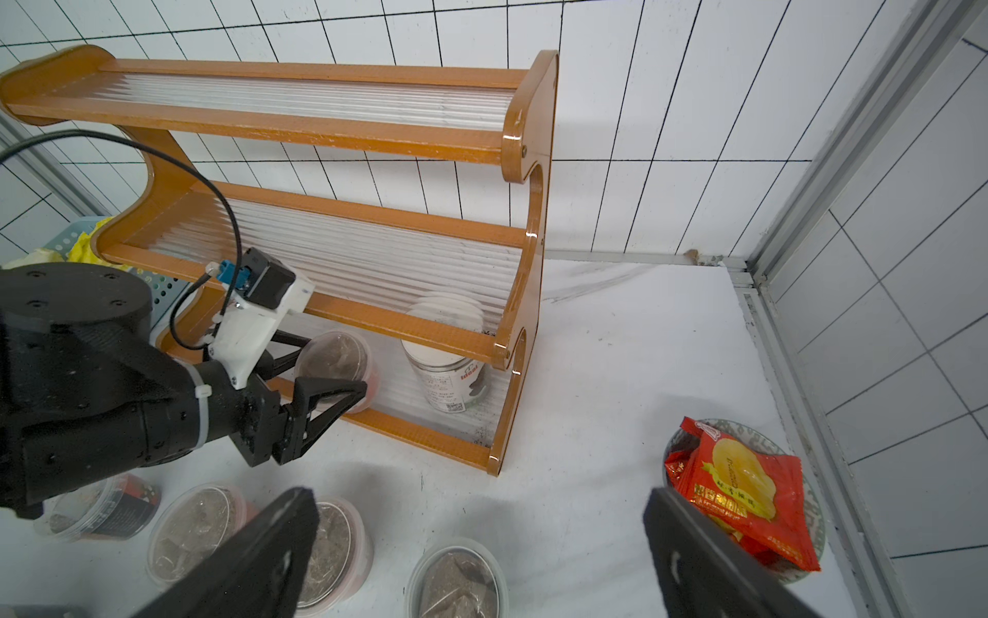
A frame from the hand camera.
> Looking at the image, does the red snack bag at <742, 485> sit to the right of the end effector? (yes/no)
yes
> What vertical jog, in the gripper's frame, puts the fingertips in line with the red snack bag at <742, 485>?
15.9 cm down
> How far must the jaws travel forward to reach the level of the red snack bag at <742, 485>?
13.2 cm
